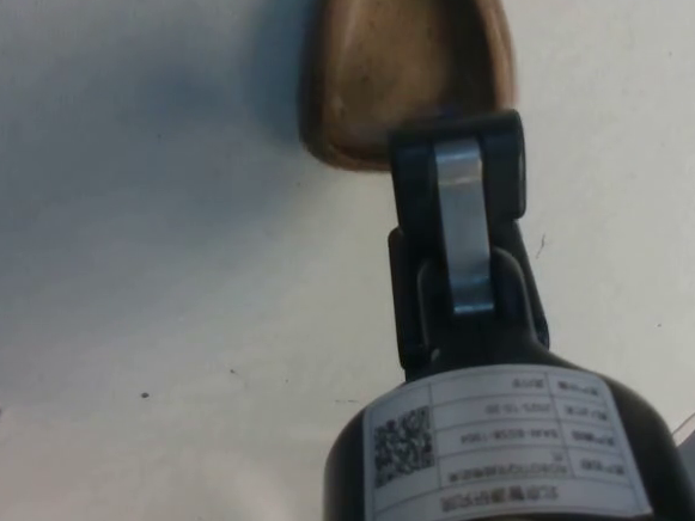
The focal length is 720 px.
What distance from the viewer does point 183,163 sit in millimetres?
272

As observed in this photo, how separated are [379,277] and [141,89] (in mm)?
139

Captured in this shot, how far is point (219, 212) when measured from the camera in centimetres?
29.0

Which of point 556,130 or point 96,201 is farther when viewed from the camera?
point 556,130

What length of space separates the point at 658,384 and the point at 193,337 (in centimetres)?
30.4

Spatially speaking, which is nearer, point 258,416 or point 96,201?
point 96,201

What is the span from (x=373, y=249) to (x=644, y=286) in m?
0.167

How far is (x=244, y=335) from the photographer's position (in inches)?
13.26

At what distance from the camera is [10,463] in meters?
0.346

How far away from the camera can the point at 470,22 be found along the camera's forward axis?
261 millimetres

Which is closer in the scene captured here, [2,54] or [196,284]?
[2,54]

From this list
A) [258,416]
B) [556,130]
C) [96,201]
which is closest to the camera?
[96,201]

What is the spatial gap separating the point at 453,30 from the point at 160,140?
11.2cm

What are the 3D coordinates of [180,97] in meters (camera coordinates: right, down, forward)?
(-0.059, -0.057, 0.256)

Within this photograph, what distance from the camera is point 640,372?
45.2cm

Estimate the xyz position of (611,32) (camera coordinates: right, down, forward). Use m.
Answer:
(0.104, -0.090, 0.291)

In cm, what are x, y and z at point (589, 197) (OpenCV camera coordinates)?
(11.4, -2.9, 34.5)

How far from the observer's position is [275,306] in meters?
0.331

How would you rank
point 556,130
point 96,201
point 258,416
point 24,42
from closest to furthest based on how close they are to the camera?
point 24,42
point 96,201
point 556,130
point 258,416

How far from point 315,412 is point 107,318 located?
0.129 meters

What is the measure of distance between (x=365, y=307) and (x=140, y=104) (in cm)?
14.5

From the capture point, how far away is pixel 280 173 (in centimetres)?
28.7

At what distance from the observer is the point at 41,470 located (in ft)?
1.167
